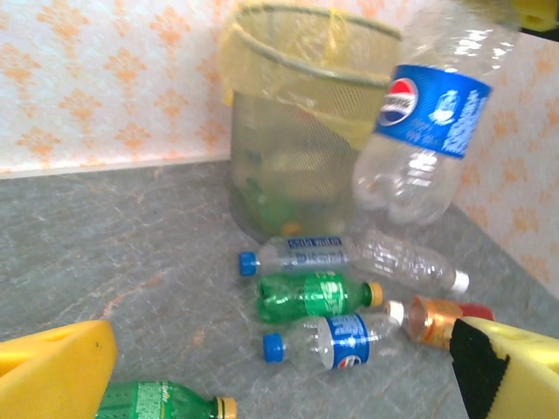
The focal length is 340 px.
To be in line with the blue cap at (272, 344), the fingertips should slide 0.7 cm to the left.
Lining my fingers up with the blue label at (431, 108) takes a sideways move of 8.2 cm to the right.
With respect to the fingers, the green bottle at (290, 297) is located on the right.
